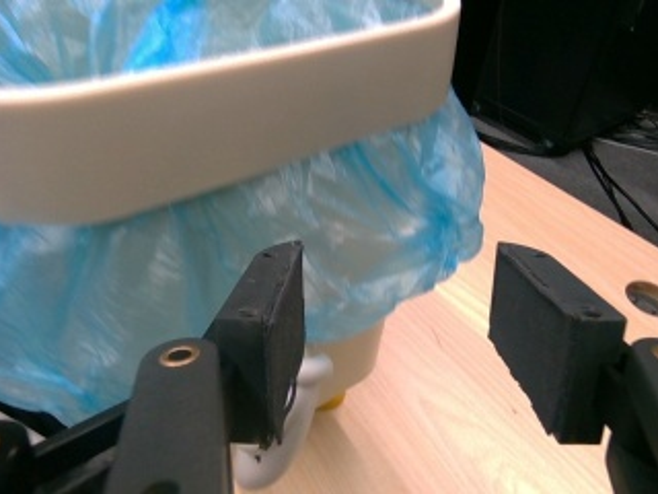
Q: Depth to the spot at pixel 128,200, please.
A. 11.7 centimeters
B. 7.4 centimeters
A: A
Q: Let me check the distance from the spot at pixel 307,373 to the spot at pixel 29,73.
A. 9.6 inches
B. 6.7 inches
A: B
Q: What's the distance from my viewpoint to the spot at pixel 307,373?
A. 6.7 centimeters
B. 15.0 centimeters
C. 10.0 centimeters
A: B
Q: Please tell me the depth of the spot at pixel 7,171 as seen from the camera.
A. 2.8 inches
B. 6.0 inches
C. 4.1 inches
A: C
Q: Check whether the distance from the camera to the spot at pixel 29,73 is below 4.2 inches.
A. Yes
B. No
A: B
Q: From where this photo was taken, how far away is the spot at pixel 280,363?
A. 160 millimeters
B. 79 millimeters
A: B
